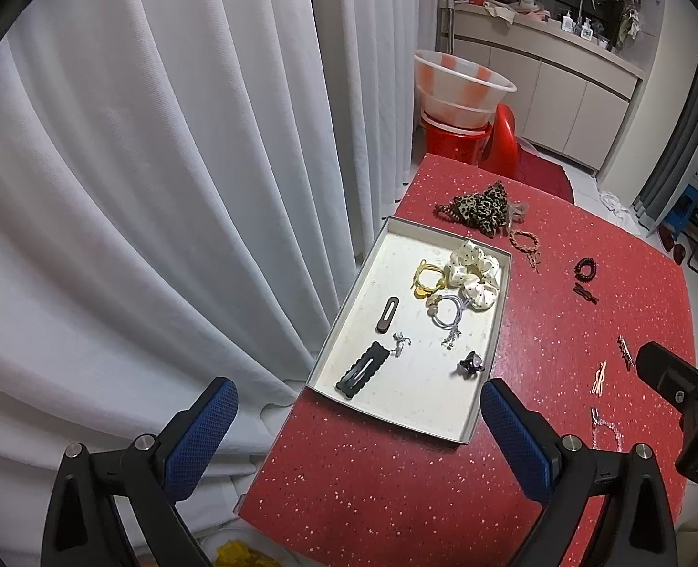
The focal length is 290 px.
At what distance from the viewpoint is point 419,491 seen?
0.280 metres

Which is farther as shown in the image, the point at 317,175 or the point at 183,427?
the point at 317,175

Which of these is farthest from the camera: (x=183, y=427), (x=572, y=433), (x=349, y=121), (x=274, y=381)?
(x=274, y=381)

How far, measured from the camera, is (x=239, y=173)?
0.357 m

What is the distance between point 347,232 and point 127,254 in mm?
561

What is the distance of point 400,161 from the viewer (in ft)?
3.492

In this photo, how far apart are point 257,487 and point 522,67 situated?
1919mm

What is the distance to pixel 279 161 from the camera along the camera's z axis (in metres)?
0.429

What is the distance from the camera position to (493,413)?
9.3 centimetres

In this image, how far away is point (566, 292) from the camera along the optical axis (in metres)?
0.393

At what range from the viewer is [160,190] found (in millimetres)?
266

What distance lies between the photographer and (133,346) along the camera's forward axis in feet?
1.169

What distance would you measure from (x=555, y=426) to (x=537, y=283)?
8.94 inches

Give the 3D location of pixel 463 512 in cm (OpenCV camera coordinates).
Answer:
(13.6, 27.5, 25.6)

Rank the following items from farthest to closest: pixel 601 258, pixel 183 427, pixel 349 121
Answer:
pixel 349 121, pixel 601 258, pixel 183 427

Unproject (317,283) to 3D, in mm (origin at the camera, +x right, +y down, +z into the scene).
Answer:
(-76, 0, 705)

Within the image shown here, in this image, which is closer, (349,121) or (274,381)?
(349,121)

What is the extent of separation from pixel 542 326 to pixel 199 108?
53.8cm

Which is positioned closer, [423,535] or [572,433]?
[423,535]

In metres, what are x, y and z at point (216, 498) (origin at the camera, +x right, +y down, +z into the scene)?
(-0.381, 0.599, 0.609)

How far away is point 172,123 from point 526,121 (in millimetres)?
1821

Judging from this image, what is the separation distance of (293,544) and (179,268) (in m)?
0.395

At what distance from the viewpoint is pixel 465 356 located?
0.360 metres
